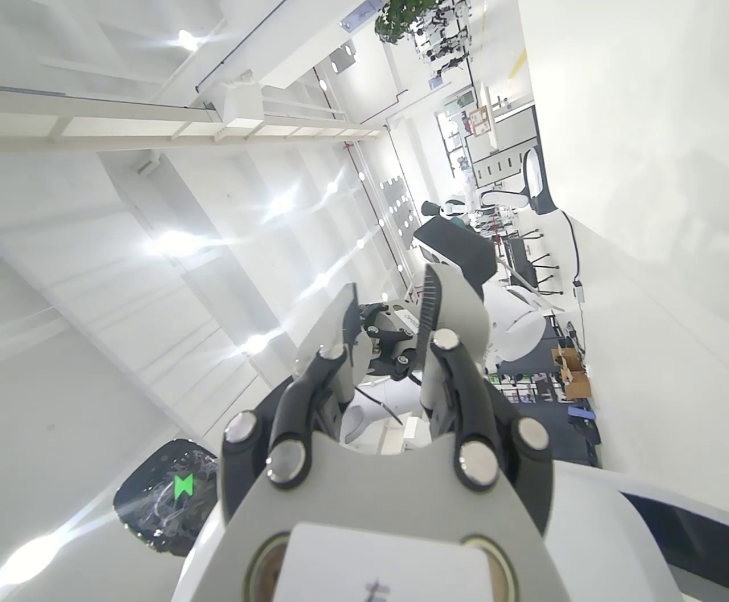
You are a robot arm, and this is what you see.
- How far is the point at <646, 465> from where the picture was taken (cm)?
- About 216.7 centimeters
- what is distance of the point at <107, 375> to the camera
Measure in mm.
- About 3758 millimeters
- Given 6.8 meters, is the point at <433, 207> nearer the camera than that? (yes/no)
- Yes
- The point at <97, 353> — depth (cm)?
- About 372.5 centimeters
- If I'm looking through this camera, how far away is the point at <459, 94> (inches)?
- About 236.6 inches
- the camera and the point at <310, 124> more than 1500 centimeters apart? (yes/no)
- No
